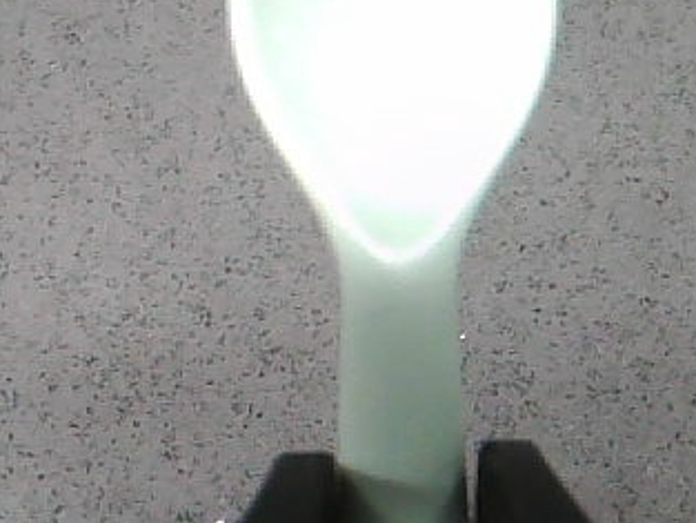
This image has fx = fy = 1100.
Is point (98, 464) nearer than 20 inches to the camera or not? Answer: yes
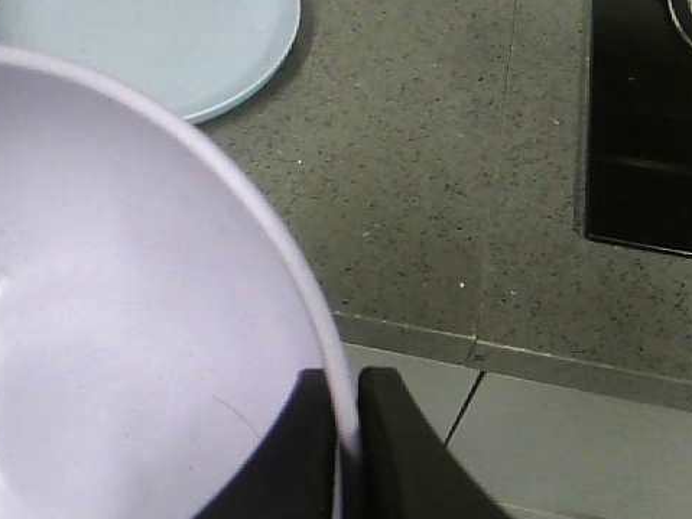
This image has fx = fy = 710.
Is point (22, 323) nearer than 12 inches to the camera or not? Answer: yes
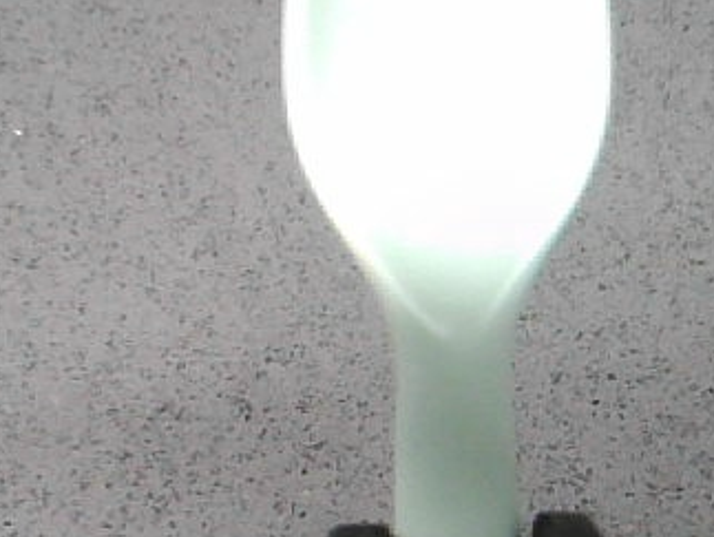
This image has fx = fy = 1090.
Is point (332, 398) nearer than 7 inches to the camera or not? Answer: no
